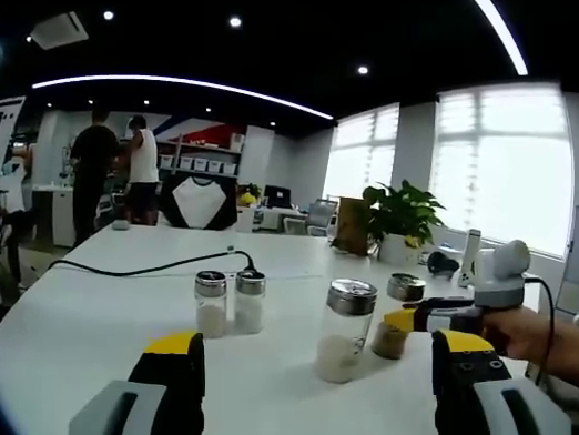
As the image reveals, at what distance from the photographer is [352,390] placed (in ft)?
0.68

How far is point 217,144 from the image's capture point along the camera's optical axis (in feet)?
15.93

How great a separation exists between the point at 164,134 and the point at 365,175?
14.001ft

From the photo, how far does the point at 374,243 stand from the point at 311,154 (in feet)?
13.82

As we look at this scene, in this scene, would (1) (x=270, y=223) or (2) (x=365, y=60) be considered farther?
(1) (x=270, y=223)

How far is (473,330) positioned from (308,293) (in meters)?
0.36

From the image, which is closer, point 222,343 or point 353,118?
point 222,343

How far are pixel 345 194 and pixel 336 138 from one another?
122.9 cm

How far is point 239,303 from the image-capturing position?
1.016 feet

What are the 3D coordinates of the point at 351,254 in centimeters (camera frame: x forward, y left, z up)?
(99.6, -27.1, -16.4)

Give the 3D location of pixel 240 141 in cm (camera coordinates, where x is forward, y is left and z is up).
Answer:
(485.8, 110.7, 165.9)

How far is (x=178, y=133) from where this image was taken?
4538 mm

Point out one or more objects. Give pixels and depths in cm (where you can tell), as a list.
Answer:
- potted plant (403, 215): 85.3 cm
- black cable (144, 271)

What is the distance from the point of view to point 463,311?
18.6 centimetres

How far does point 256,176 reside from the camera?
16.671ft

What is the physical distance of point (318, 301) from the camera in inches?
18.27

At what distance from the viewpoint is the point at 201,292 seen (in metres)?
0.28

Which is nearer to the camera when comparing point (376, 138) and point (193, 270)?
point (193, 270)
